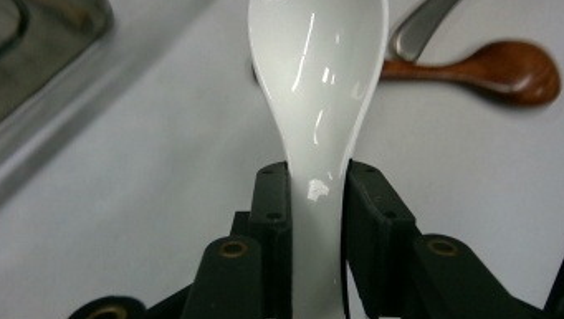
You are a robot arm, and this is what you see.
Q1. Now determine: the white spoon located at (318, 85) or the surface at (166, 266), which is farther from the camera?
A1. surface at (166, 266)

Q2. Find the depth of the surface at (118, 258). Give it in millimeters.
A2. 137

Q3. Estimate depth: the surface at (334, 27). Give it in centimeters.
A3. 8.6

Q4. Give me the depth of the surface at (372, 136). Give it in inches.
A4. 6.9

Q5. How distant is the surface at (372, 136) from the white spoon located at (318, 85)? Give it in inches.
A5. 3.8

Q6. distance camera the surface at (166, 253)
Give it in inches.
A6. 5.5

